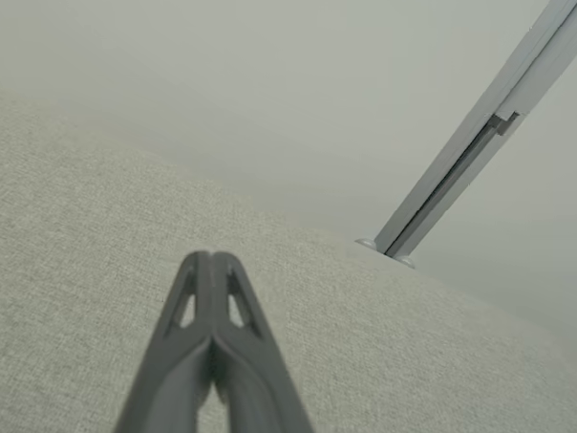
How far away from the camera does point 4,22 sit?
65.5cm

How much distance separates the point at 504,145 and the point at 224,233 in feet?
1.710

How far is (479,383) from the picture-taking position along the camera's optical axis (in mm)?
347

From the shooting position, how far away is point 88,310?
0.233 m

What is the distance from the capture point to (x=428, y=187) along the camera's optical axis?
759 millimetres

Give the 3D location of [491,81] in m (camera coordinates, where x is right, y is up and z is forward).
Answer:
(0.271, 0.182, 0.677)

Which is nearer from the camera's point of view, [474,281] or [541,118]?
[541,118]

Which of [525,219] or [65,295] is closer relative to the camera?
[65,295]

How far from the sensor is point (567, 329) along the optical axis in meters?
0.865

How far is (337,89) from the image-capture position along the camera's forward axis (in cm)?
68.8

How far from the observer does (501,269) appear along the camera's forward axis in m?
0.819

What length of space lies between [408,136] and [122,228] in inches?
20.28

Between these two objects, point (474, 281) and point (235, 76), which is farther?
point (474, 281)

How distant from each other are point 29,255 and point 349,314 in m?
0.218

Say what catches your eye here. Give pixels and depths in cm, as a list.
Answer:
- wall post (502,114): 70.4 cm

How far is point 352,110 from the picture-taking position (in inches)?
27.63

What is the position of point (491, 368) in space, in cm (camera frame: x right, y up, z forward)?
(15.4, -11.7, 37.7)

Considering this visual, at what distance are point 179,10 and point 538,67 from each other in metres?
0.489
